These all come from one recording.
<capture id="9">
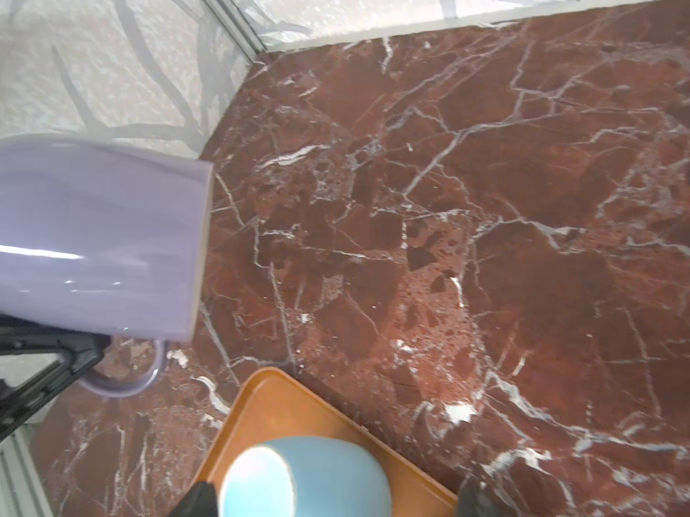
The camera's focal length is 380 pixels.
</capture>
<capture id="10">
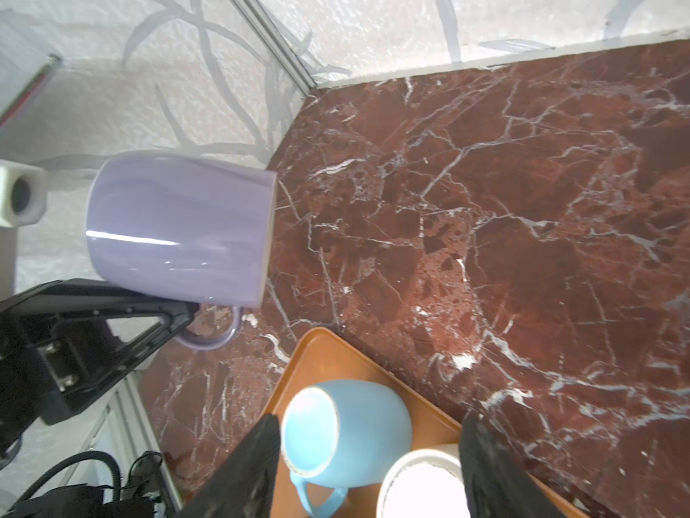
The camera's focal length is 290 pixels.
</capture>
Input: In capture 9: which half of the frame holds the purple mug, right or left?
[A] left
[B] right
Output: A
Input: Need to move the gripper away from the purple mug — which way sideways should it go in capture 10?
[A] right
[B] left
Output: A
